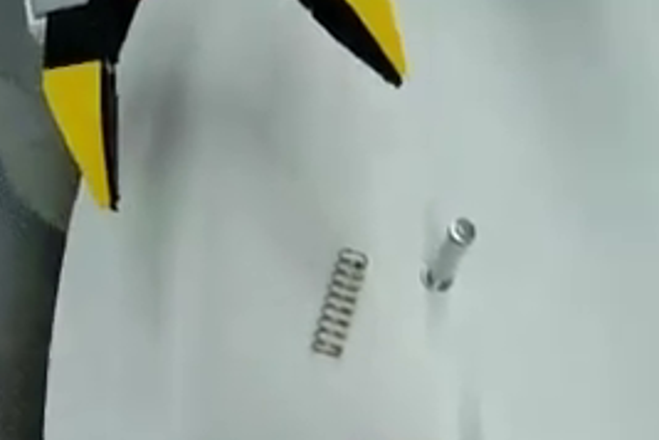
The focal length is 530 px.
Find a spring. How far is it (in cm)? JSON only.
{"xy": [346, 285], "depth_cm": 26.1}
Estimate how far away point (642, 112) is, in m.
0.338
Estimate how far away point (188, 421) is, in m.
0.230
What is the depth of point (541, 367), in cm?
25.9
